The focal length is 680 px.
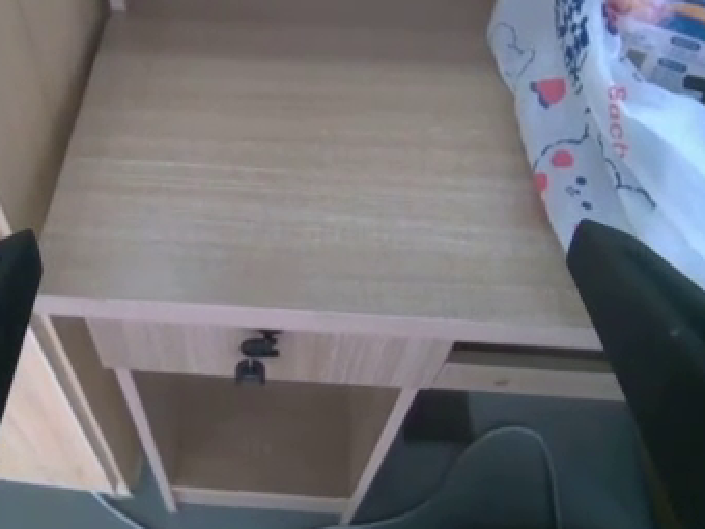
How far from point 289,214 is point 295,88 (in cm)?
13.7

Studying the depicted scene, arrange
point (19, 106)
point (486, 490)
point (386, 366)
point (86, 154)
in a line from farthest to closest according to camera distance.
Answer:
point (486, 490) > point (386, 366) > point (86, 154) > point (19, 106)

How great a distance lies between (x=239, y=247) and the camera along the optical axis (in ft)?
1.57

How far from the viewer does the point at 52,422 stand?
2.361 feet

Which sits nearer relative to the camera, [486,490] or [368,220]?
[368,220]

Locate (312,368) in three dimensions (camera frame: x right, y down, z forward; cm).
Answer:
(-3.5, 8.3, 55.2)

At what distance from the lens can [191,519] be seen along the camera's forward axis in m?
1.01

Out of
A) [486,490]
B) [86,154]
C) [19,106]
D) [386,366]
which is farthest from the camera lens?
[486,490]

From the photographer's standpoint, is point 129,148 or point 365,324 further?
point 129,148

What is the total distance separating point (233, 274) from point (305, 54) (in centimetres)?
24.1

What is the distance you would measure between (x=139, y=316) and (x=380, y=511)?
0.72 meters

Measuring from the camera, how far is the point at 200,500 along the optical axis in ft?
3.26

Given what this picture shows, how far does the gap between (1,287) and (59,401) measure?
0.63 meters

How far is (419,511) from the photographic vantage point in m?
1.07

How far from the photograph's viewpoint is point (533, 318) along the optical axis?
481mm

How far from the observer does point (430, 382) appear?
590 mm

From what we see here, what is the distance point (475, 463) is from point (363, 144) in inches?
28.75

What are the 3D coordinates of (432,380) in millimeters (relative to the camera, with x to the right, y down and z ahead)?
(62, 96, 586)

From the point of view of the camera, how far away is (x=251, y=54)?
1.963 ft

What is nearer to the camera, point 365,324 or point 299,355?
point 365,324

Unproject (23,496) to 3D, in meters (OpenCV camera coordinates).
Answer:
(-0.503, 0.358, 0.985)

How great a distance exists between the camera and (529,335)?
19.09 inches

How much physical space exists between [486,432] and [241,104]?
78.6 centimetres
